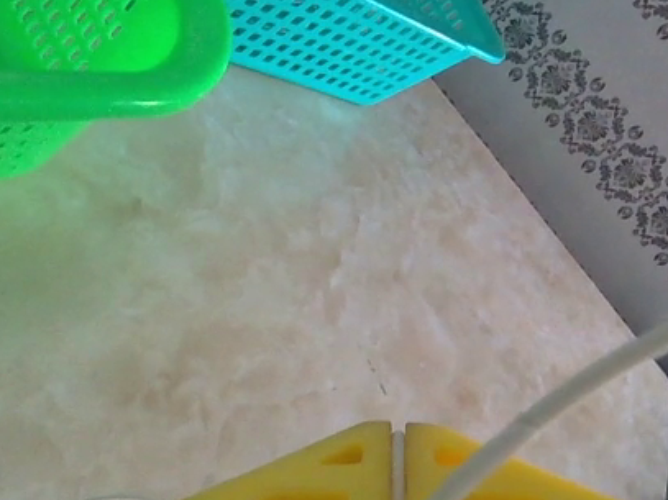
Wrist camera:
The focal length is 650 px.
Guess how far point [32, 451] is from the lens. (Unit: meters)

roughly 0.22 meters

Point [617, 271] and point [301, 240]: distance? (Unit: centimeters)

roughly 43 centimeters

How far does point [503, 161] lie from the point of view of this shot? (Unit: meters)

roughly 0.68 meters

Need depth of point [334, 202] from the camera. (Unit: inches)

roughly 16 inches

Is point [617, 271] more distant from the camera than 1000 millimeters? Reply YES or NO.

NO

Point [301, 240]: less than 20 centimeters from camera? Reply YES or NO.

NO

